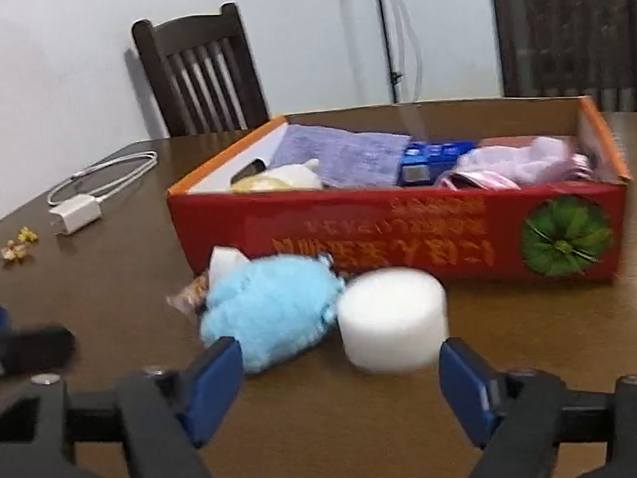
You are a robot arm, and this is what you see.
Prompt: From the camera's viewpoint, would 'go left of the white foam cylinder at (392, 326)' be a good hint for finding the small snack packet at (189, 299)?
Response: Yes.

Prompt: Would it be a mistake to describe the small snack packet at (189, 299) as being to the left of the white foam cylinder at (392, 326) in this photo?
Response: No.

